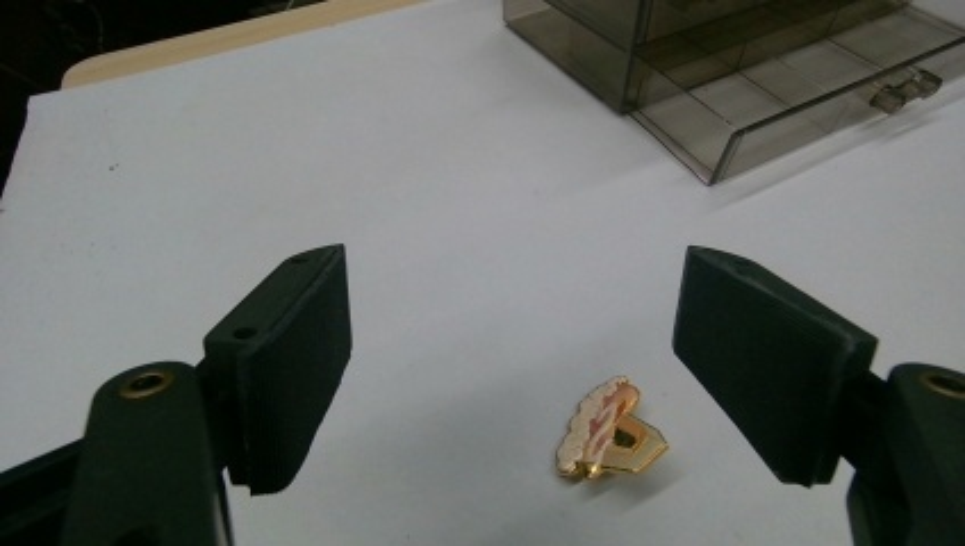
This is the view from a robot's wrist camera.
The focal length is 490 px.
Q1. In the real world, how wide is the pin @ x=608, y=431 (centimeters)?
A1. Around 2.8 centimeters.

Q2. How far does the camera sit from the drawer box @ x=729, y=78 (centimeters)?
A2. Around 27.9 centimeters.

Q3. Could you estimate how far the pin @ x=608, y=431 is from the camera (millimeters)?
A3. Around 154 millimeters.

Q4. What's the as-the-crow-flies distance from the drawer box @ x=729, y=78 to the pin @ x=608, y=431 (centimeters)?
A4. Around 22.7 centimeters.

